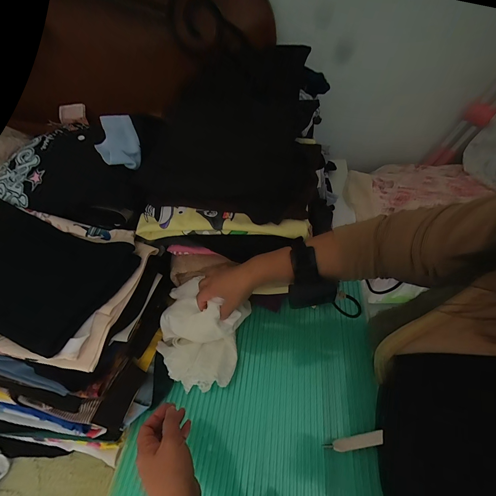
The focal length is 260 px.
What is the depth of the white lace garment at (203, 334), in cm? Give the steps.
Edge pixels: (201, 277), (172, 379)
Physical size: about 20.0 cm
Apparent size = sqrt((201 - 172)^2 + (379 - 277)^2) = 106 px
Depth = focal length * physical size / apparent size = 260 * 20.0 / 106 = 49.1 cm
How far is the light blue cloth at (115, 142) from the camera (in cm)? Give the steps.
Edge pixels: (128, 115), (128, 168)
Physical size: about 10.4 cm
Apparent size = 168 - 115 = 53 px
Depth = focal length * physical size / apparent size = 260 * 10.4 / 53 = 51.0 cm
